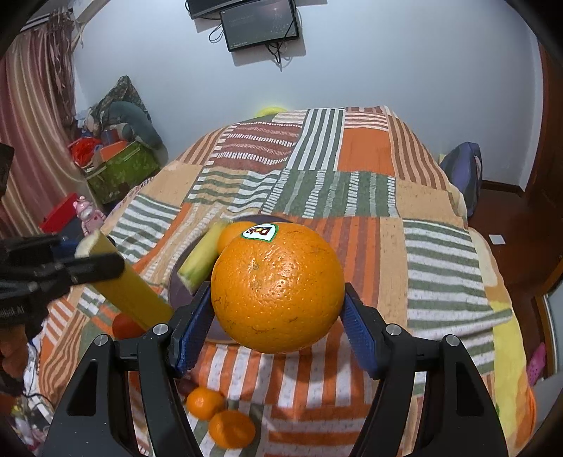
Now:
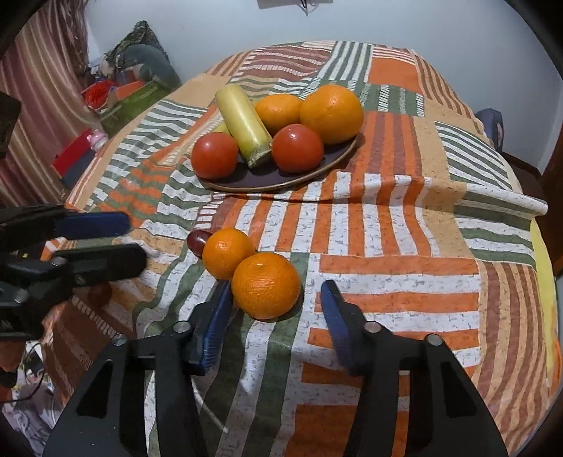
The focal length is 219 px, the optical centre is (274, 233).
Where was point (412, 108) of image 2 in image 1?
[383, 197]
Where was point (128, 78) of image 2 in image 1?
[112, 137]
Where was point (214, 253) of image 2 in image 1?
[193, 407]
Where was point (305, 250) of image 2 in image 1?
[261, 401]
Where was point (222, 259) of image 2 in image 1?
[201, 411]
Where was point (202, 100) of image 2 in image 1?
[175, 195]
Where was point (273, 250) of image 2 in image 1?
[238, 400]
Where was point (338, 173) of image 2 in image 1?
hidden
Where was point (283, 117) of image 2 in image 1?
hidden
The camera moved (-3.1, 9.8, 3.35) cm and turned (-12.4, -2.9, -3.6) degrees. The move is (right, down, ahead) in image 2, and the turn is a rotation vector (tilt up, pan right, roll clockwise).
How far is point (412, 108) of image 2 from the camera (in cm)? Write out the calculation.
Match in image 1: (383, 197)
Lens distortion: too large to triangulate
Depth ~ 27.7 cm
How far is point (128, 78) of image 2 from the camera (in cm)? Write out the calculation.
Match in image 1: (112, 137)
Lens distortion: too large to triangulate
Depth ~ 93.9 cm
